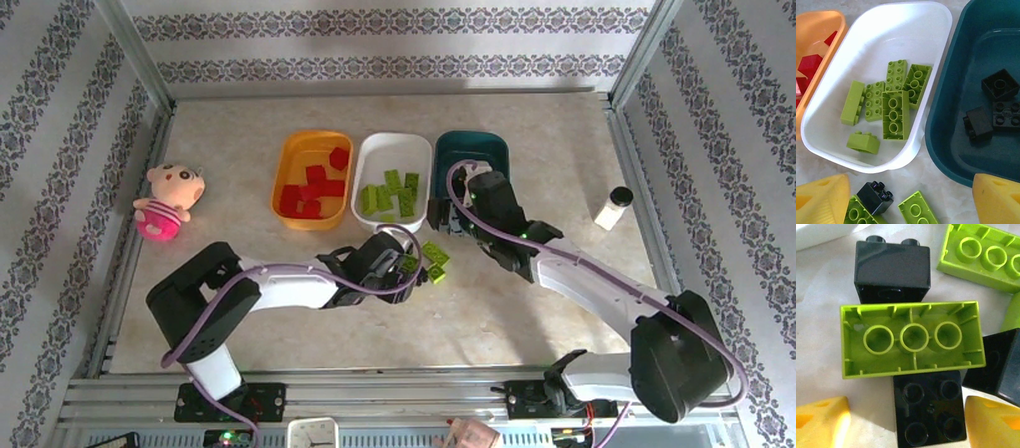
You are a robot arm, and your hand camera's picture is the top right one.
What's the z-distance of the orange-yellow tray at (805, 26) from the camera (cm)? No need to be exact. 37
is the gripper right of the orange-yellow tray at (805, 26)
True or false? true
